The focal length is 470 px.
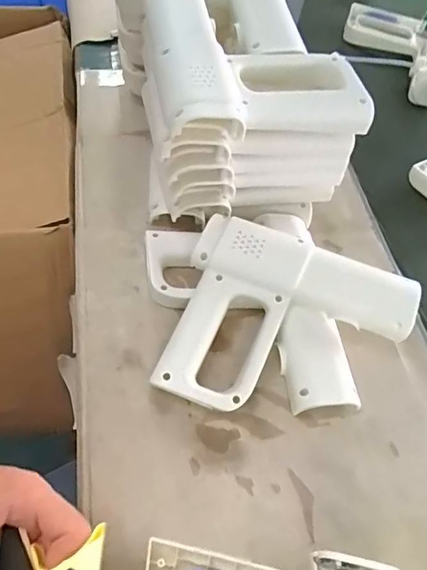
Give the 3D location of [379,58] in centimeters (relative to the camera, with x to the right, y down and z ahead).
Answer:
(25.7, -35.2, 72.5)

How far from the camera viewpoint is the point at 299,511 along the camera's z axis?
398 millimetres

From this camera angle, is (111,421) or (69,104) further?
(69,104)

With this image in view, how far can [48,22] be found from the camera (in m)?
0.73

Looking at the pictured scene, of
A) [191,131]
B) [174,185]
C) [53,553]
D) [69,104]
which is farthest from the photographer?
[69,104]

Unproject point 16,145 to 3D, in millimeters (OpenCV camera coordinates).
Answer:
(-288, -205, 667)

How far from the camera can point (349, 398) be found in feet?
1.39

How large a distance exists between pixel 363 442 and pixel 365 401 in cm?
3.6

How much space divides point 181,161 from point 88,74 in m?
0.32

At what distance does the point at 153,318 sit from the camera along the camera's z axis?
1.532 feet

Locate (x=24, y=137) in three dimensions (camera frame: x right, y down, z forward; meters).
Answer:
(-0.272, -0.213, 0.657)

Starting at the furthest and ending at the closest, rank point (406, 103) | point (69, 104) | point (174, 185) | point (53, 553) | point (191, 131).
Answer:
1. point (406, 103)
2. point (69, 104)
3. point (174, 185)
4. point (191, 131)
5. point (53, 553)

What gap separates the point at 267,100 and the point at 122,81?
1.041 ft

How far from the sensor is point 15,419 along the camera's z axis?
0.55 m

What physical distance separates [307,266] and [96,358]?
0.21 meters

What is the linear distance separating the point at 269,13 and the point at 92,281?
0.36 meters

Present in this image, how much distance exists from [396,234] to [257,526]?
0.36m

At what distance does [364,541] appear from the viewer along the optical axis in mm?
392

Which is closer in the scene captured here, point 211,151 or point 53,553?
point 53,553

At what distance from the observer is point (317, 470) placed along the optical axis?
0.41 m

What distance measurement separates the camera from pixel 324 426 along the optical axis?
434 millimetres

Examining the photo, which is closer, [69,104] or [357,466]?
[357,466]

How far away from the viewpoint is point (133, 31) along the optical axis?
1.706 ft
